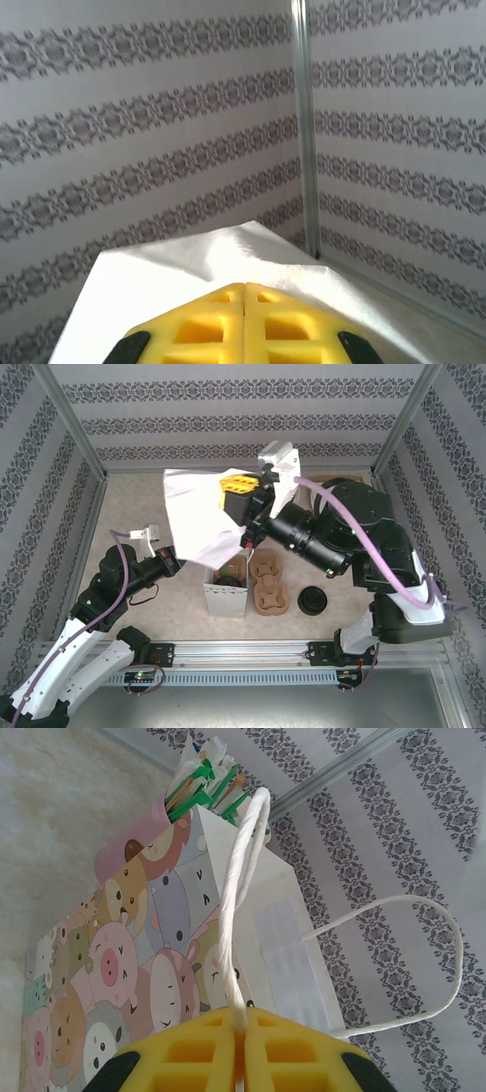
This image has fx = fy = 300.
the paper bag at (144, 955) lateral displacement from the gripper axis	6 cm left
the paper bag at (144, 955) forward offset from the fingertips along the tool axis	8 cm
